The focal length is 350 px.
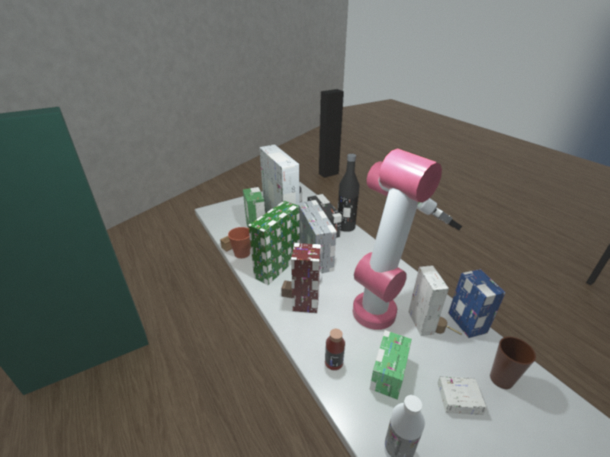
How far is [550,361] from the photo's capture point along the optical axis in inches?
75.24

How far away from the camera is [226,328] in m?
2.094

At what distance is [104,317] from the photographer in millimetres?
1764

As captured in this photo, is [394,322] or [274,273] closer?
[394,322]

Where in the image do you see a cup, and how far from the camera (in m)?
(240, 245), 1.180 m

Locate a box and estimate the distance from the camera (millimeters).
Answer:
[475, 303], 892 millimeters

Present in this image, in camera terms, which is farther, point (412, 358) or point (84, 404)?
point (84, 404)

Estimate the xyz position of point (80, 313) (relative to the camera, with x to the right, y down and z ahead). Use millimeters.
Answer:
(-1085, 411, 1684)

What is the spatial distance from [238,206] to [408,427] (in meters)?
1.114

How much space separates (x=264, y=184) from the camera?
50.89 inches

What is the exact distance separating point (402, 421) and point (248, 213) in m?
0.854

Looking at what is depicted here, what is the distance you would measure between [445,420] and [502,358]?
18.6 centimetres

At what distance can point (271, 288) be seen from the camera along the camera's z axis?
110.0 centimetres

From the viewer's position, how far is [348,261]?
3.971 feet

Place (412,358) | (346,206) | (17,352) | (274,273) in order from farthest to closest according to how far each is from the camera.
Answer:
(17,352), (346,206), (274,273), (412,358)

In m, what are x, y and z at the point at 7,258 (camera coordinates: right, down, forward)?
(-1.201, 0.121, 1.406)

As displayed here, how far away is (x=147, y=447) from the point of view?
60.79 inches

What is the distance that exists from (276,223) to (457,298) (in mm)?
550

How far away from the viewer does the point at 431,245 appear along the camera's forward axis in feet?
9.159
